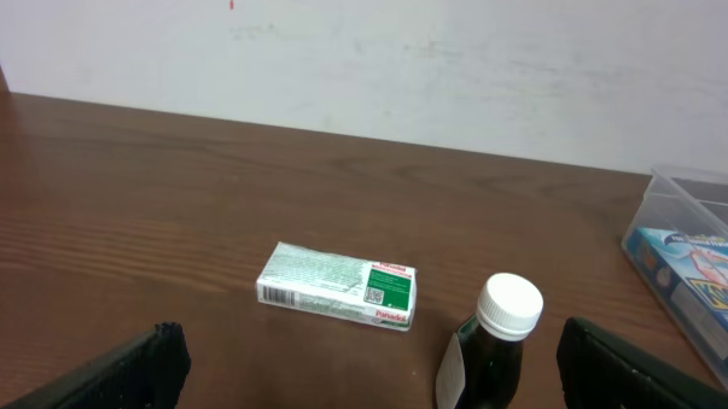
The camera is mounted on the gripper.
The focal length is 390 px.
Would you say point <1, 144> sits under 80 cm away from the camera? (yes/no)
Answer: yes
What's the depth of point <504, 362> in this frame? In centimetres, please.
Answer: The depth is 20.5 cm.
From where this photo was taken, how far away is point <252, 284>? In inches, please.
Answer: Depth: 13.1 in.
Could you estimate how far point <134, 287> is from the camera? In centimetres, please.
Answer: Depth: 31.4 cm.
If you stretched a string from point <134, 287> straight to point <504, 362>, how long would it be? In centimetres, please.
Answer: My estimate is 28.1 cm.
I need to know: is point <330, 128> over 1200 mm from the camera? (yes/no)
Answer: no
